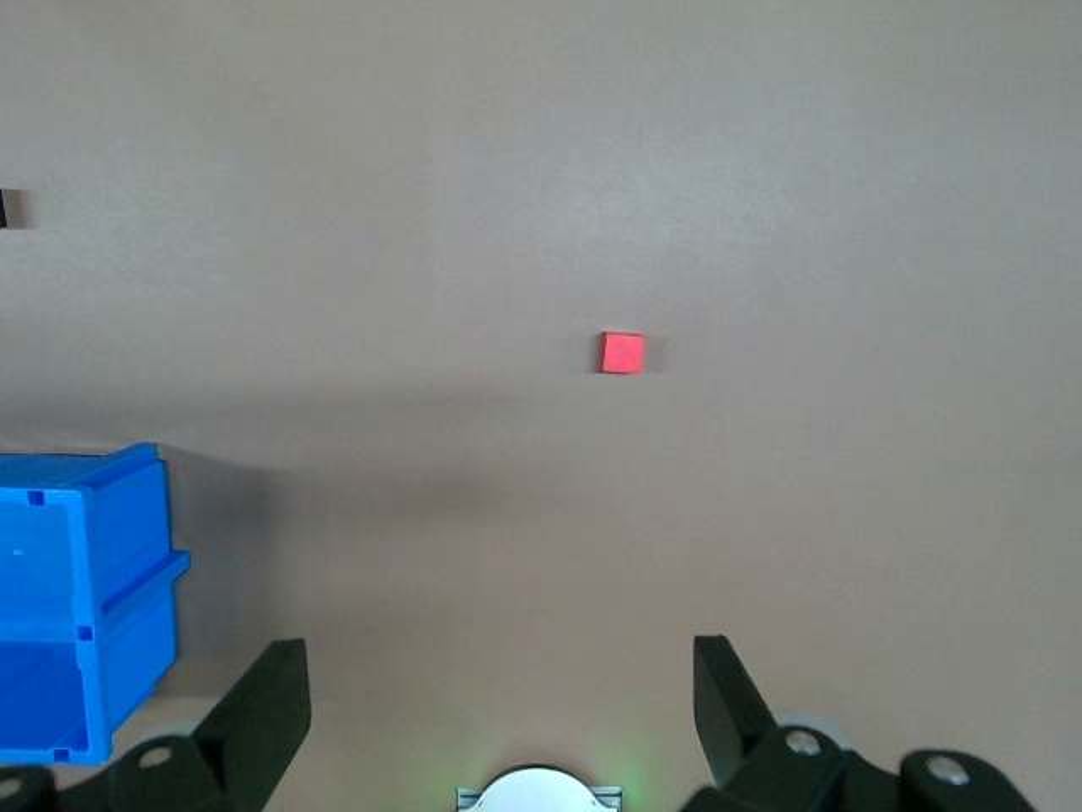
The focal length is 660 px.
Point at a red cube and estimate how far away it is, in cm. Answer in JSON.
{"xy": [621, 347], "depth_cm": 61.4}
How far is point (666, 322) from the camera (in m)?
0.63
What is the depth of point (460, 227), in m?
0.62
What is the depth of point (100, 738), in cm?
55.9
